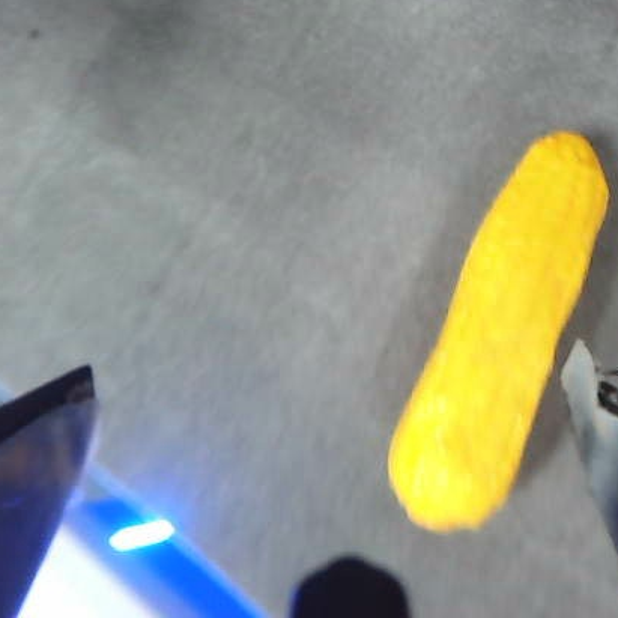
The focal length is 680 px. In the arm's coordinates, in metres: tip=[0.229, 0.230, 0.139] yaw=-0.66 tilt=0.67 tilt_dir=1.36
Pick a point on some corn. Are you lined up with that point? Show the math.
Corn: at (502, 328)
Where the gripper would land, going straight down: (428, 396)
Offset right in the picture ~ 0.024 m
Offset up in the picture ~ 0.021 m
Picture right, in the arm's axes = (cos(yaw), sin(yaw)) = (cos(-0.66), sin(-0.66)) = (0.790, -0.613)
Picture up, in the arm's axes = (-sin(yaw), cos(yaw)) = (0.613, 0.790)
Move = offset right * picture right + offset up * picture up = 0.024 * (0.790, -0.613) + 0.021 * (0.613, 0.790) = (0.032, 0.002) m
Goal = tip + move = (0.229, 0.230) + (0.032, 0.002) = (0.261, 0.232) m
Distance to move = sqrt(0.032**2 + 0.002**2) = 0.032 m
Lined up (within 0.02 m)? 0.032 >= 0.02, so no
